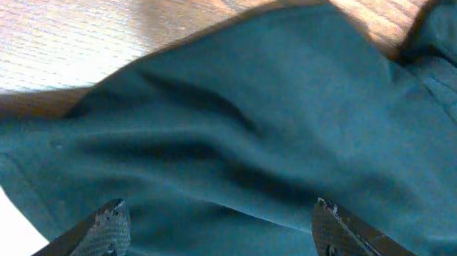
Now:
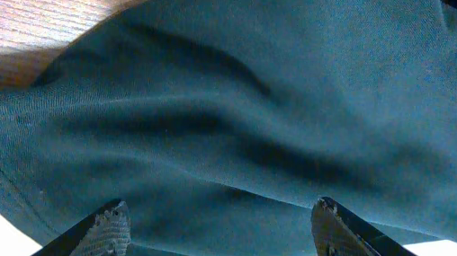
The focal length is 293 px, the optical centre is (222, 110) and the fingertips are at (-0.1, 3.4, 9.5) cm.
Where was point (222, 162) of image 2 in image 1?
[211, 183]
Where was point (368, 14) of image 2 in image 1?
[331, 68]
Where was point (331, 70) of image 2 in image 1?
[304, 111]
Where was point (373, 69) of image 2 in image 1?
[338, 112]
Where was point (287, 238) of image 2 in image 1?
[265, 252]
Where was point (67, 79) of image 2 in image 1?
[92, 112]
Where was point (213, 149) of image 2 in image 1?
[205, 172]
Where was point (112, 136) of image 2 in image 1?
[123, 158]
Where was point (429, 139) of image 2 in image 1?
[388, 171]
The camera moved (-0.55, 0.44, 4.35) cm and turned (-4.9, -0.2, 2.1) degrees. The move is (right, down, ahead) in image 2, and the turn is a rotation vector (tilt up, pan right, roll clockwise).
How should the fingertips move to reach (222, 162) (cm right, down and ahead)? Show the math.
Match in image 1: (211, 183)
Lens distortion: small
Without the rotation = (211, 183) rotated by (4.9, 0.2, -2.1) degrees = (214, 157)
Parallax in x = 214 - 222 = -8 px, too small to triangulate
Estimated depth ≈ 18.2 cm
Right of the camera = (x - centre x) · depth / focal length = (222 - 222) · 18.2 / 293 = 0.0 cm
Down from the camera = (y - centre y) · depth / focal length = (162 - 110) · 18.2 / 293 = 3.2 cm
Offset = (right, down, depth) - fingertips = (0.0, 3.2, 18.2) - (-0.1, 3.4, 9.5) = (0.1, -0.2, 8.7) cm
Between the fingers? no
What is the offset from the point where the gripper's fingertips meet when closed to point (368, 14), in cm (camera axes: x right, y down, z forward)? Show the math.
Match in image 1: (331, 68)
Lens distortion: small
Without the rotation = (331, 68) rotated by (4.9, 0.2, -2.1) degrees = (332, 38)
Parallax in x = 332 - 368 = -36 px
Pixels from centre = 332 - 222 = 110 px
Depth = (focal length · move right - pixels from centre · move ahead) / parallax = (293 · (-0.55) - 110 · 4.35) / (-36) = (-161.15 - 478.5) / (-36) = -639.65 / (-36) = 17.8 cm
Right of the camera = (x - centre x) · depth / focal length = (368 - 222) · 17.8 / 293 = 8.9 cm
Down from the camera = (y - centre y) · depth / focal length = (14 - 110) · 17.8 / 293 = -5.8 cm
Offset = (right, down, depth) - fingertips = (8.9, -5.8, 17.8) - (-0.1, 3.4, 9.5) = (9.0, -9.2, 8.3) cm
Between the fingers? no
